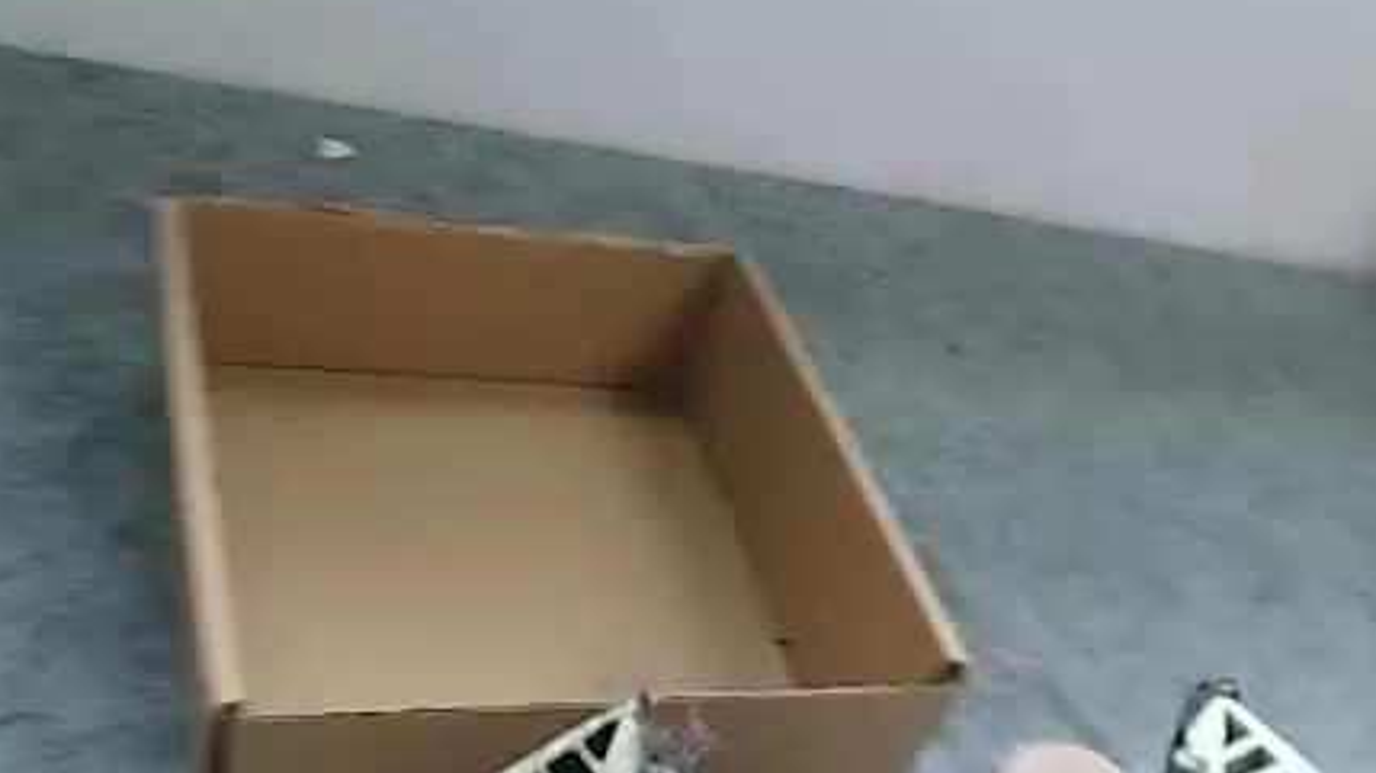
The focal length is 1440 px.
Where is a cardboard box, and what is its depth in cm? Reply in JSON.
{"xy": [518, 479], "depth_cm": 38.0}
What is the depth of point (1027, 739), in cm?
37.4
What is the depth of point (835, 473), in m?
0.35
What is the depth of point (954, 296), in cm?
52.5
